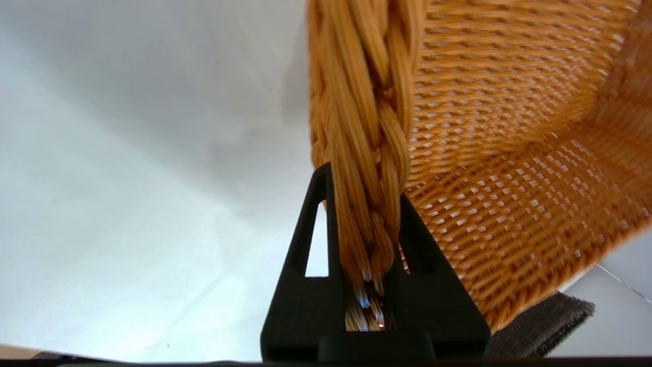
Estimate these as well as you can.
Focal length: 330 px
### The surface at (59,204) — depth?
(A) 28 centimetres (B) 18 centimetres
(B)

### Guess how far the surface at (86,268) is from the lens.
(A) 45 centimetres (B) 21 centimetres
(B)

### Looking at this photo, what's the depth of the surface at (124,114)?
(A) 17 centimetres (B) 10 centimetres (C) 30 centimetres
(A)

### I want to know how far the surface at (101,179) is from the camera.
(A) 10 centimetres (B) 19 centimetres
(B)

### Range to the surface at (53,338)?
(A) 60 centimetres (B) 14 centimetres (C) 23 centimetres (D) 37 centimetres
(C)

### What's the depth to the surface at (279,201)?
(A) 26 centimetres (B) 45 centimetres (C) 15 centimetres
(A)

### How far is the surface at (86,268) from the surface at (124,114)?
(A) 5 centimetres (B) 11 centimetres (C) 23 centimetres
(B)

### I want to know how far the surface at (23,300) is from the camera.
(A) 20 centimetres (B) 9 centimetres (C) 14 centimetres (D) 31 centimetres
(A)

